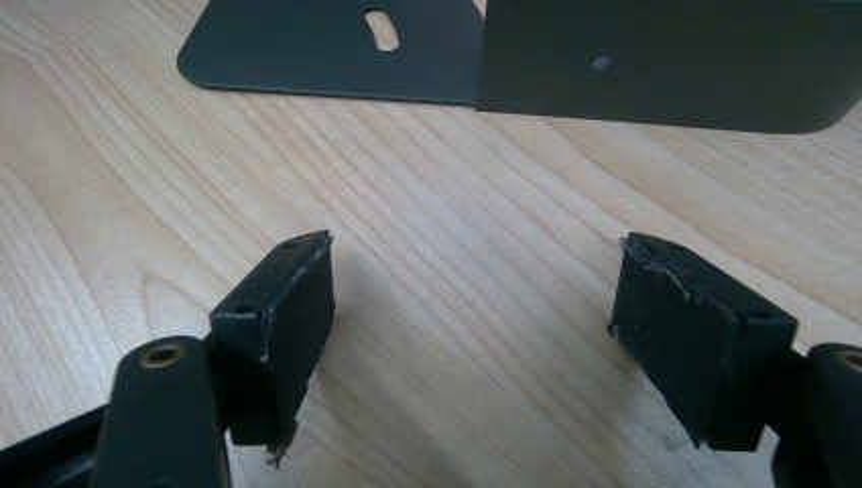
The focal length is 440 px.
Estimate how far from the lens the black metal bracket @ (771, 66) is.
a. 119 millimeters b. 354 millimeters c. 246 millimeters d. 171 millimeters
a. 119 millimeters
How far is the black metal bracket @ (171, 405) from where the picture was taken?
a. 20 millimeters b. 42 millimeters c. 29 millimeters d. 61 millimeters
d. 61 millimeters
